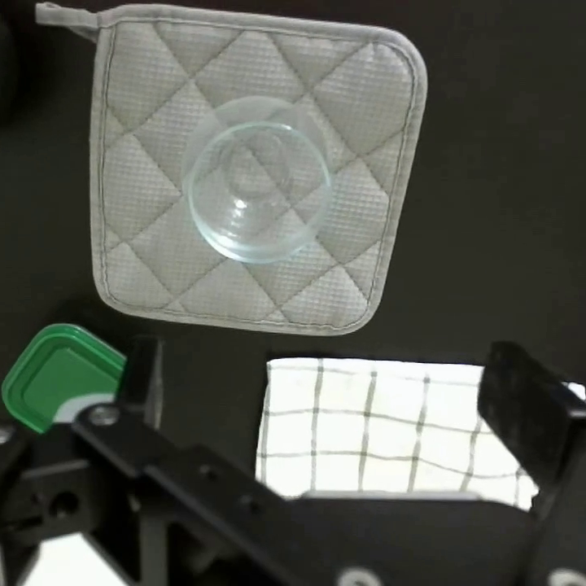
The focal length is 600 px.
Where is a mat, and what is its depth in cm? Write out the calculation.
Position in the image: (240, 298)
Edge pixels: (90, 156), (406, 188)
Apparent span = sqrt((406 - 90)**2 + (188 - 156)**2) = 318 px
Real span ~ 21.2 cm
Distance from the camera = focal length * real span / apparent span = 600 * 21.2 / 318 = 40.0 cm
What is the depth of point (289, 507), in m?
0.084
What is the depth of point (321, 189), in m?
0.401
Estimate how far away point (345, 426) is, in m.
0.467
